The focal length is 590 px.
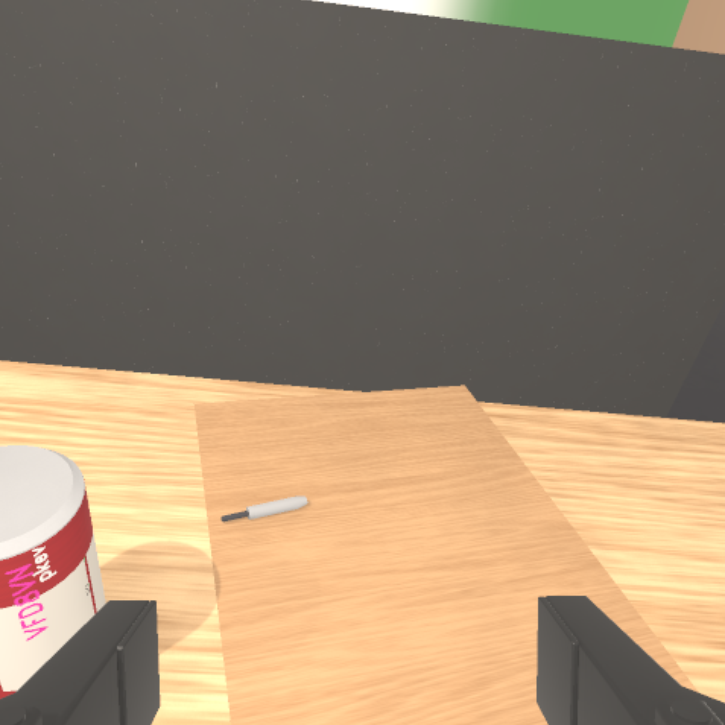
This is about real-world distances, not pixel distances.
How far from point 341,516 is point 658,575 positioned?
8.62 inches

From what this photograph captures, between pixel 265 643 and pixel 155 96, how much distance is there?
66.2 cm

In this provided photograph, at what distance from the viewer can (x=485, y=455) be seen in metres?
0.491

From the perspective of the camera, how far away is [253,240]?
831mm

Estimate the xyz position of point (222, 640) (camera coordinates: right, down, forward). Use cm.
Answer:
(-7.7, 15.4, 32.1)

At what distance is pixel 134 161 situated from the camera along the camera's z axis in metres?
0.770

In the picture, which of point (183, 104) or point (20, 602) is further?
point (183, 104)

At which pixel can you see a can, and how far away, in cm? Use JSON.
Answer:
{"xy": [8, 563], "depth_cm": 21.5}

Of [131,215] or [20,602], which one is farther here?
[131,215]

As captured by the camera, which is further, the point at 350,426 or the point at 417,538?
the point at 350,426

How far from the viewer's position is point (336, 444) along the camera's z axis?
0.478 m

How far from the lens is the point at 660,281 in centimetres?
88.7

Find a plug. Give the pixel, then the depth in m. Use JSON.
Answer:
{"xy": [268, 508], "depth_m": 0.398}

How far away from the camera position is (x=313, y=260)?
33.45 inches

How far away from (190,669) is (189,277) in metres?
0.640

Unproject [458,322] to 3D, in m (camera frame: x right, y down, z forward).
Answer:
(0.145, -0.060, 0.910)

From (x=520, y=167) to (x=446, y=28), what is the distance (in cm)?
19.4

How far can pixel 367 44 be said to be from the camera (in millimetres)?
712

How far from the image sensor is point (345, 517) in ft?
1.349
